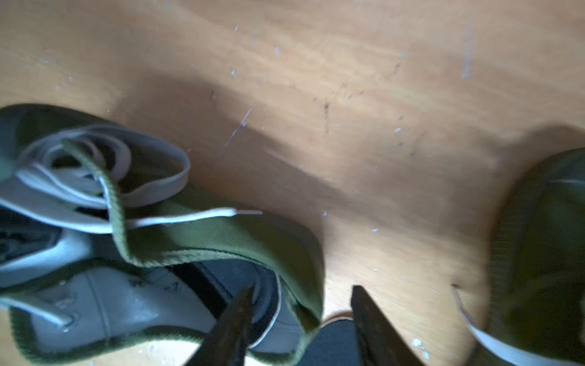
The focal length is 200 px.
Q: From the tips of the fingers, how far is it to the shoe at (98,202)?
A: 106mm.
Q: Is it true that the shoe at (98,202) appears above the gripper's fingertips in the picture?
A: Yes.
